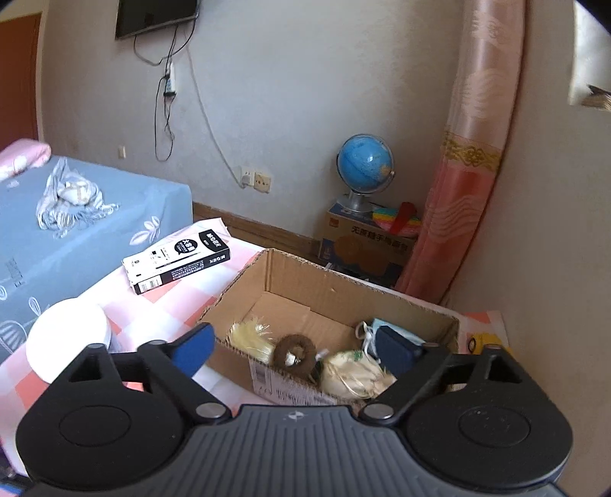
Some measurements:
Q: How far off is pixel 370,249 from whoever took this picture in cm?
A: 97.3 centimetres
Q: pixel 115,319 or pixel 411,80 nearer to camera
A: pixel 115,319
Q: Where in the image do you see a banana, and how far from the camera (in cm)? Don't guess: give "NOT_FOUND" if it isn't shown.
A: NOT_FOUND
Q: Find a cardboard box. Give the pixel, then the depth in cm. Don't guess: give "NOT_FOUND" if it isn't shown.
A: 306,283, 32.0 centimetres
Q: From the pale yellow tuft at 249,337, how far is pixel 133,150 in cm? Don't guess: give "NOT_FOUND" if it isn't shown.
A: 181.4 centimetres
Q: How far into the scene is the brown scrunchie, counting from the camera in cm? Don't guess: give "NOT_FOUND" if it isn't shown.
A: 26.8 centimetres
